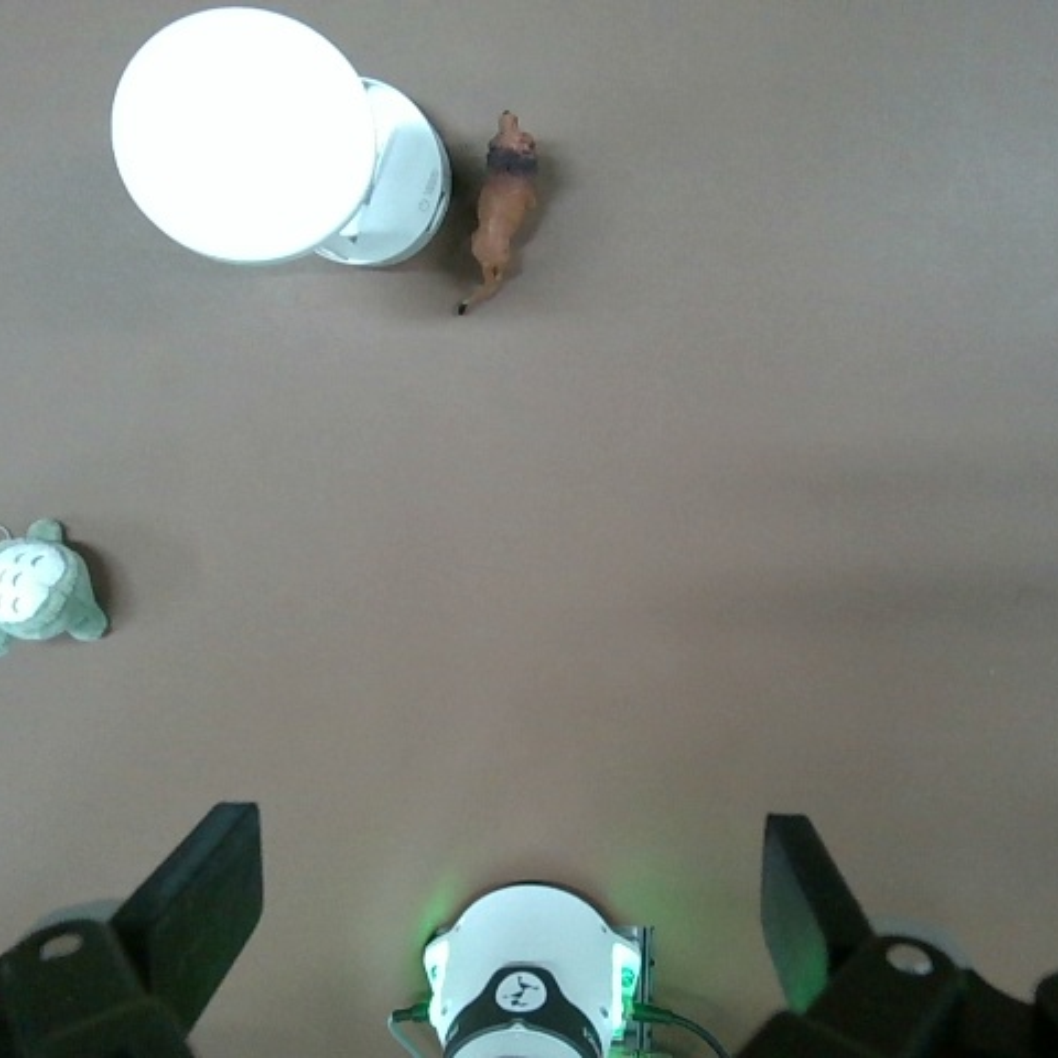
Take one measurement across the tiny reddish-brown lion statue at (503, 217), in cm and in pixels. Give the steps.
Physical span ≈ 11.6 cm
Endpoints: (488, 297), (521, 130)
Span in pixels = √((521 − 488)² + (297 − 130)²) = 170 px
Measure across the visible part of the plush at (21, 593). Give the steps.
Physical span ≈ 8.3 cm
Endpoints: (10, 534), (31, 640)
Span in pixels = √((31 − 10)² + (640 − 534)²) = 108 px
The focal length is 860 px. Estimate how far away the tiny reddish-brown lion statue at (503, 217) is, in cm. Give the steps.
Distance from the camera = focal length × physical span ÷ span in pixels = 860 × 11.6 ÷ 170 = 58.7 cm
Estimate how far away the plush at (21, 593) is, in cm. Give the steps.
Distance from the camera = focal length × physical span ÷ span in pixels = 860 × 8.3 ÷ 108 = 66.1 cm
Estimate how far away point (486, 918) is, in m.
0.722
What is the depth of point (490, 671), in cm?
68.6
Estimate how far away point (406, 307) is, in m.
0.619
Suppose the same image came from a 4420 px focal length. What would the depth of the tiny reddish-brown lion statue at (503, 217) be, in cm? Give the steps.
Distance from the camera = focal length × physical span ÷ span in pixels = 4420 × 11.6 ÷ 170 = 301.6 cm
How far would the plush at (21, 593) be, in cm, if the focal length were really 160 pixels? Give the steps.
Distance from the camera = focal length × physical span ÷ span in pixels = 160 × 8.3 ÷ 108 = 12.3 cm
